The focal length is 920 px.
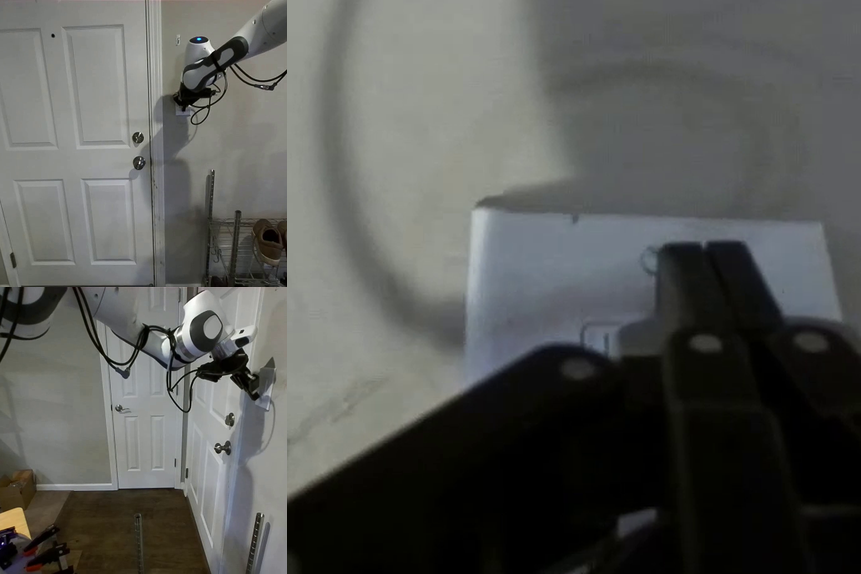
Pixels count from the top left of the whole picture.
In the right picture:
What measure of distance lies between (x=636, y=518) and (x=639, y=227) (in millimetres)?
86

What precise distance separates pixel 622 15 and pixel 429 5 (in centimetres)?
4.9

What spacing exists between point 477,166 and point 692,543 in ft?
0.454

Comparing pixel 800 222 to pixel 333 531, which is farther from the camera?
pixel 800 222

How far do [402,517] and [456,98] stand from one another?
14.0 cm

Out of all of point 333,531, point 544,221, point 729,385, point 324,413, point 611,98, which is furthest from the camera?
point 611,98

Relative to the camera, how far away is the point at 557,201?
20.6cm

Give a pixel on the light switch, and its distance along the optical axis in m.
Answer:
[531, 279], 0.194 m

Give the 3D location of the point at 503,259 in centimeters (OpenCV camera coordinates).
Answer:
(-1.5, -0.6, 19.5)

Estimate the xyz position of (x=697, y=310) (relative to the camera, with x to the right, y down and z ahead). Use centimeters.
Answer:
(1.9, 0.3, 14.2)

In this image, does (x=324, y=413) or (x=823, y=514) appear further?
(x=324, y=413)

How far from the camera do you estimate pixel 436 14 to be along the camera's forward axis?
0.742 feet

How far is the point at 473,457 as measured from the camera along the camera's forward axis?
10.3cm

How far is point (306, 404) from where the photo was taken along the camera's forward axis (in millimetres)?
178

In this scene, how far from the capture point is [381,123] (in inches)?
8.26

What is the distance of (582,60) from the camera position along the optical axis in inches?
8.89

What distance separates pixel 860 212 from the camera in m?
0.216

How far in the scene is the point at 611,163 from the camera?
8.39 inches
